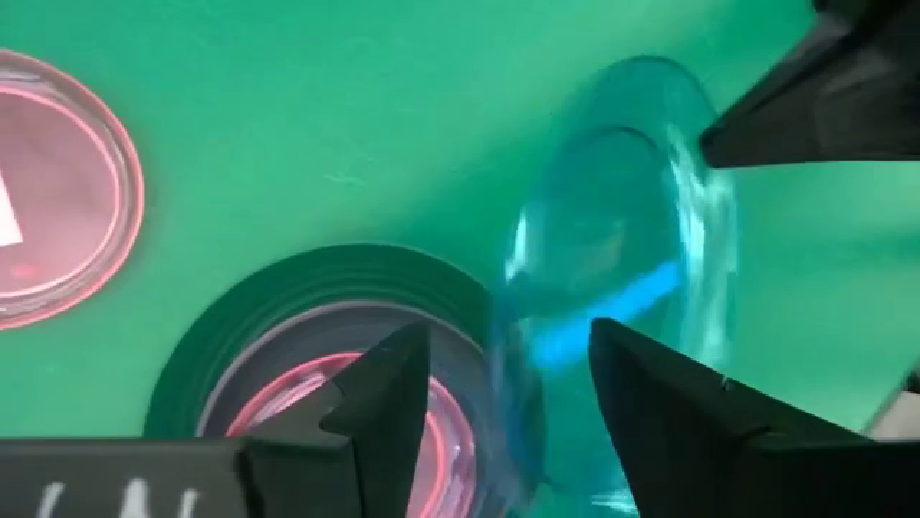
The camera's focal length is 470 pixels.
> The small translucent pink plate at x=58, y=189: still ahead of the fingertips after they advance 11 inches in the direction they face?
no
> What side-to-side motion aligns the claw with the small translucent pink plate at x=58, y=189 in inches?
left by 9.8 inches
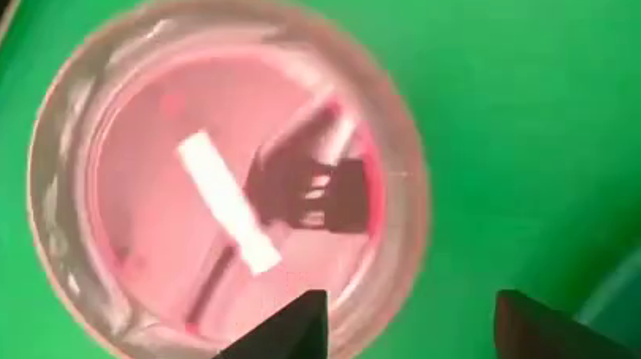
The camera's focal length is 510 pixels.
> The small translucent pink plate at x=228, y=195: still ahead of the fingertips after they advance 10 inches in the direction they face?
no
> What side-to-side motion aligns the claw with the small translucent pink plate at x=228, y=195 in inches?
left by 2.6 inches
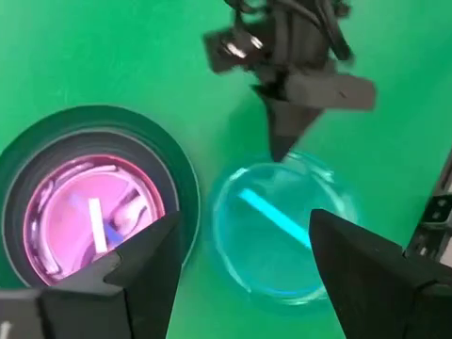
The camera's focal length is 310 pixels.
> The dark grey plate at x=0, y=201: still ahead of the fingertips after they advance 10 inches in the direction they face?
no
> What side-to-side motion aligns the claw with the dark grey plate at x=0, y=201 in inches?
left by 10.0 inches
